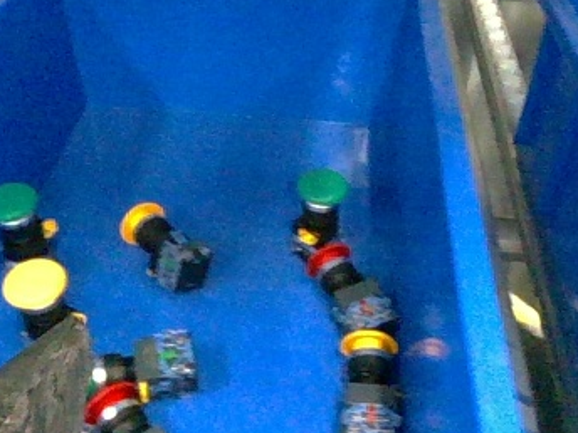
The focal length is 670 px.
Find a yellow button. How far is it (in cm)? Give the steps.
Position in the image: (36, 281)
Opposite edges: (2, 285), (66, 285)
Size in the image = 66 - 2 = 64 px
Physical size ~ 4.2 cm
Depth = focal length * physical size / size in the image = 670 * 4.2 / 64 = 44.0 cm
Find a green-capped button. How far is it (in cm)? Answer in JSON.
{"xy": [9, 203], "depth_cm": 49.2}
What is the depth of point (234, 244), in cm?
58.0
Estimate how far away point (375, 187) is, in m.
0.624
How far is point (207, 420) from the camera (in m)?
0.444
